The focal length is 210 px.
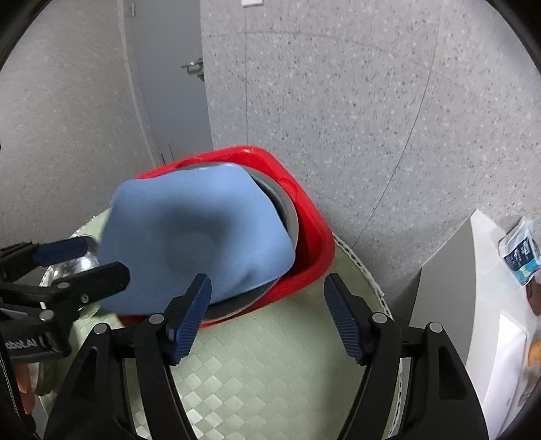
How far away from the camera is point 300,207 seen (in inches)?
8.79

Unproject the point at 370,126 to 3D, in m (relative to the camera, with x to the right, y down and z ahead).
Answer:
(0.318, -0.302, 0.509)

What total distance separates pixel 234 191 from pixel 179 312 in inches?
6.60

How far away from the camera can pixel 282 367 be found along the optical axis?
0.622ft

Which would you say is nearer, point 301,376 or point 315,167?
point 301,376

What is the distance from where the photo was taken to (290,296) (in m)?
0.241

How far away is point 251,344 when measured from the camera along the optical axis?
0.680 feet

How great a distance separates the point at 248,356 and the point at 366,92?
2.141 ft

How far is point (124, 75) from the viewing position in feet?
3.097

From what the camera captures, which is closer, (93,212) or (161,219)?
(161,219)

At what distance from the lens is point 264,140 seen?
0.792 meters

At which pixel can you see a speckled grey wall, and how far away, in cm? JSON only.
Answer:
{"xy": [372, 118], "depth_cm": 49.0}

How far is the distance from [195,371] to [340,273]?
0.707ft

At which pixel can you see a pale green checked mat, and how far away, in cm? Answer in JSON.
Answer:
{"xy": [271, 366], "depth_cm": 19.1}

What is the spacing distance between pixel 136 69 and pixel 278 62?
1197mm

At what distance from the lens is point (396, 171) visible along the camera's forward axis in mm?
549

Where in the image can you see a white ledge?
[487, 271]

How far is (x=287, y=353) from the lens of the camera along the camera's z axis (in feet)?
0.655

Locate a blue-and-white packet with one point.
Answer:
(519, 254)

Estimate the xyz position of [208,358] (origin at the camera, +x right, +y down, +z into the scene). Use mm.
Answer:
(-62, 147, 196)

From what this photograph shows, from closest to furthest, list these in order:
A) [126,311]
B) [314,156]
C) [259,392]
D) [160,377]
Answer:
[160,377]
[126,311]
[259,392]
[314,156]
